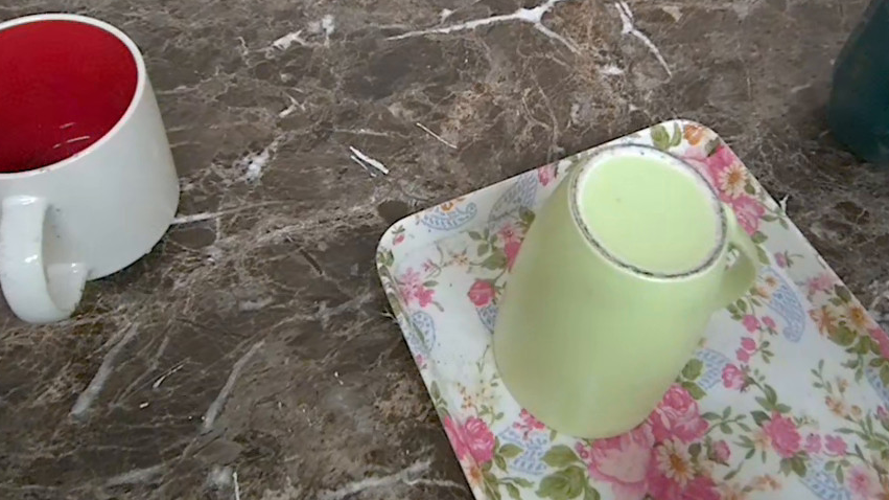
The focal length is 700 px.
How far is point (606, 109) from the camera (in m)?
0.429
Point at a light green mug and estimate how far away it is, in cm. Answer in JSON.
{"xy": [640, 254], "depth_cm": 23.9}
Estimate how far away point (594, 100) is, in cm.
43.3
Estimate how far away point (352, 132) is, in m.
0.395
